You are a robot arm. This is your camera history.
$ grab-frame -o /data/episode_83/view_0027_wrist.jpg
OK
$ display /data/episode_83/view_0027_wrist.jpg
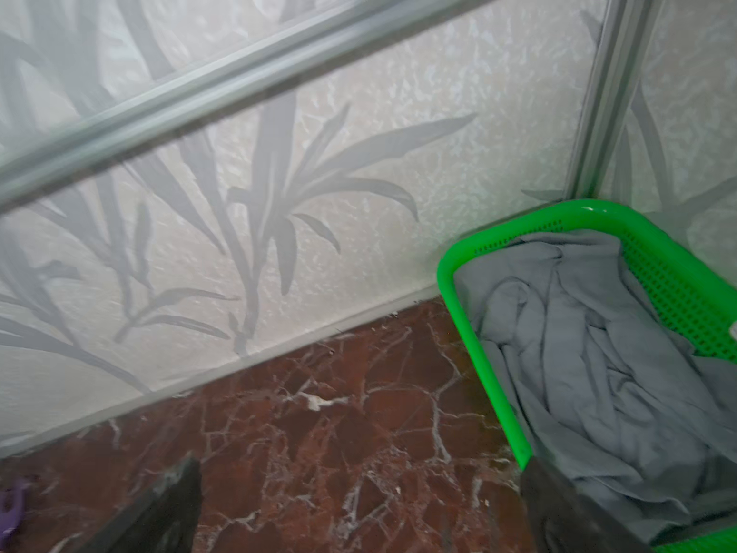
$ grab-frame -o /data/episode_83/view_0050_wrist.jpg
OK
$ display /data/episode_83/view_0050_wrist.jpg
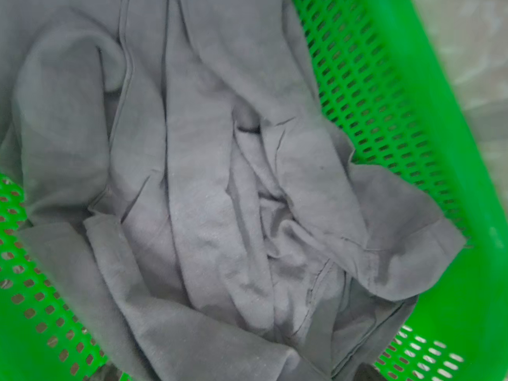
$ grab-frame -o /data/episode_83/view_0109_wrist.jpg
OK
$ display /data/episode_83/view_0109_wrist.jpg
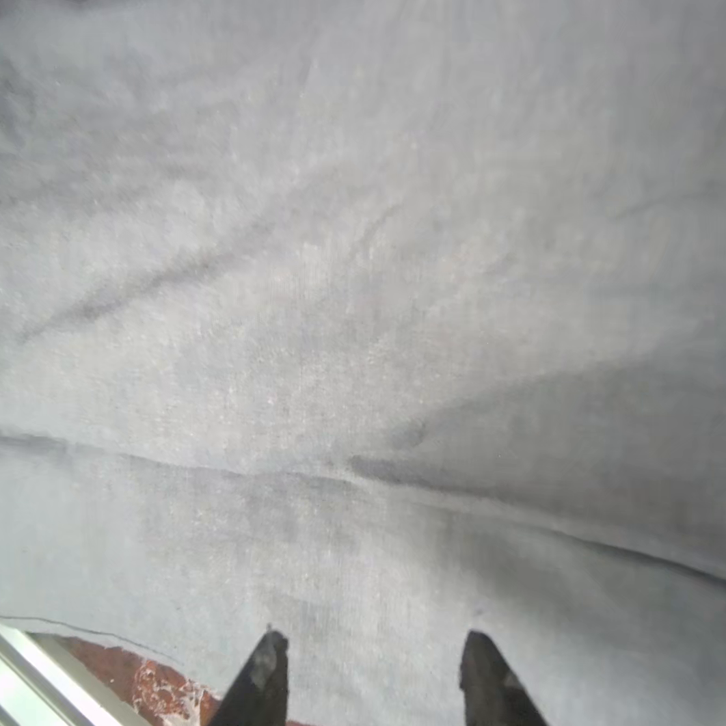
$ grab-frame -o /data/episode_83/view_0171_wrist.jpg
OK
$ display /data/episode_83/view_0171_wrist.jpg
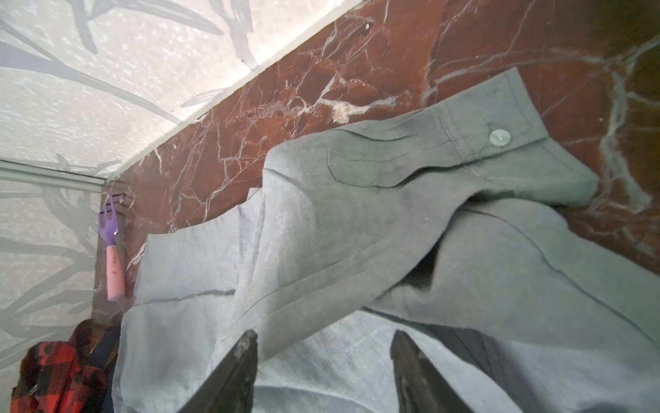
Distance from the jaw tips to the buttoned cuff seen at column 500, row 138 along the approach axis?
The forward offset of the buttoned cuff seen at column 500, row 138 from the gripper's fingertips along the approach axis is 92 mm.
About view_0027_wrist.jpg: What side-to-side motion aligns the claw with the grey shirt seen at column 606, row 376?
The off-center distance of the grey shirt seen at column 606, row 376 from the gripper centerline is 302 mm to the right.
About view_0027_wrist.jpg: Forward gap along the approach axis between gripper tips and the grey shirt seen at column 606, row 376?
Depth-wise, along the approach, the grey shirt seen at column 606, row 376 lies in front of the fingers by 234 mm.
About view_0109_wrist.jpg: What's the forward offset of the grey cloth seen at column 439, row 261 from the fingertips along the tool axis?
Only counting the approach direction, the grey cloth seen at column 439, row 261 is forward of the fingertip plane by 76 mm.
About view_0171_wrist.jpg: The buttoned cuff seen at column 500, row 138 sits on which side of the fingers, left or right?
Relative to my fingers, the buttoned cuff seen at column 500, row 138 is on my right.
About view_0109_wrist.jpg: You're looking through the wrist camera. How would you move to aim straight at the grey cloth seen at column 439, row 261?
Along its own axes, the gripper should go toward the grey cloth seen at column 439, row 261 by 23 mm to the right and 58 mm up.
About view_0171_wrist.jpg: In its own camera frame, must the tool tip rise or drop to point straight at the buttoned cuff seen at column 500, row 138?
To point straight at the buttoned cuff seen at column 500, row 138, the robot's hand shifts in its camera picture up.
